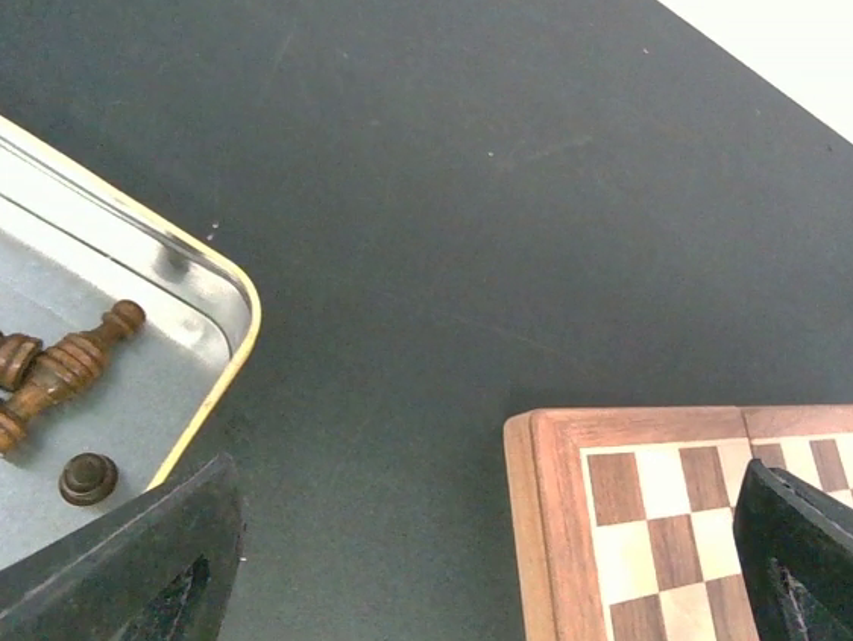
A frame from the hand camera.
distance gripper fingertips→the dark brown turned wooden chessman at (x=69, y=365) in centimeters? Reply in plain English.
Distance from the fingertips to the dark brown turned wooden chessman at (x=69, y=365): 15.6 cm.
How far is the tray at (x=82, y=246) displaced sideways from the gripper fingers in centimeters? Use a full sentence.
The off-center distance of the tray at (x=82, y=246) from the gripper centerline is 14.6 cm left.
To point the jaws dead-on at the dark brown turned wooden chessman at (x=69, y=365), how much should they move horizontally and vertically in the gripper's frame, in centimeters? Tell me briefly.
Go 13.1 cm left and 2.7 cm down.
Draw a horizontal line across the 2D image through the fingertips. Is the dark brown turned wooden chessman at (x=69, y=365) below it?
No.
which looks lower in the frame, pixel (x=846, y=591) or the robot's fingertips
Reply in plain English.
In the frame, pixel (x=846, y=591) appears lower than the robot's fingertips.
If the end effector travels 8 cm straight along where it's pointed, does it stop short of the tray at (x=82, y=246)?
yes
